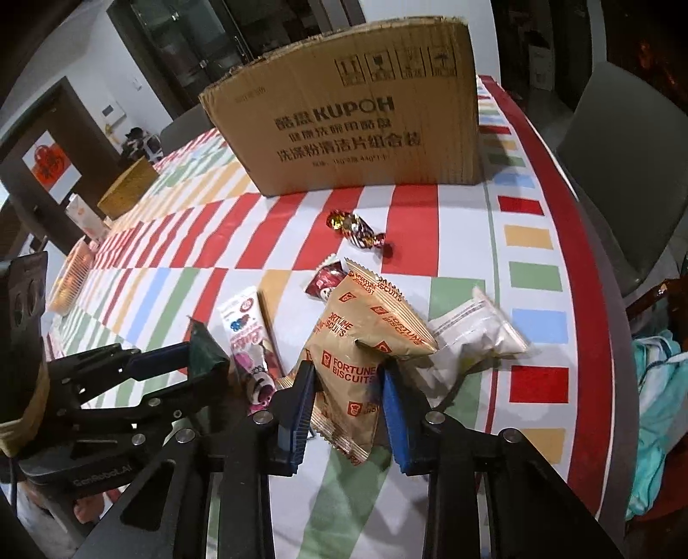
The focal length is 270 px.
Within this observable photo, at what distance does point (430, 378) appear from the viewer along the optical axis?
12.1 cm

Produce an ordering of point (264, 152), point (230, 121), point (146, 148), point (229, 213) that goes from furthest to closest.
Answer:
point (146, 148), point (229, 213), point (264, 152), point (230, 121)

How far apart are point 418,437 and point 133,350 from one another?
187mm

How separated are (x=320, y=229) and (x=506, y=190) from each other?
175 mm

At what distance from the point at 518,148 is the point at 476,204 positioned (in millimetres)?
126

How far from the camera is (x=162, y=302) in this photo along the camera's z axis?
0.256 m

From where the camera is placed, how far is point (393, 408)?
0.285ft

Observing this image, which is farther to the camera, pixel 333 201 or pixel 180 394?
pixel 333 201

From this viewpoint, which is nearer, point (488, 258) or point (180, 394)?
point (180, 394)

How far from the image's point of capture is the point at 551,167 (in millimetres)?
191

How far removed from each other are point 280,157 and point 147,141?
2.270 meters

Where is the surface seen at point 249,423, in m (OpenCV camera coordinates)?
(-0.031, 0.040, 0.072)

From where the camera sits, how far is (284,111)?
0.175m

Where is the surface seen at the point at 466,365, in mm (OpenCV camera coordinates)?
(61, 36, 123)

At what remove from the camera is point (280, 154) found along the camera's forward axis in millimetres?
221

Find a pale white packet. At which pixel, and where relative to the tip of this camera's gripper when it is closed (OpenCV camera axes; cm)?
(478, 330), offset (6.0, -2.0, -1.5)

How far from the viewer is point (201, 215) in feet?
1.076

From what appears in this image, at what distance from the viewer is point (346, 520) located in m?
0.110
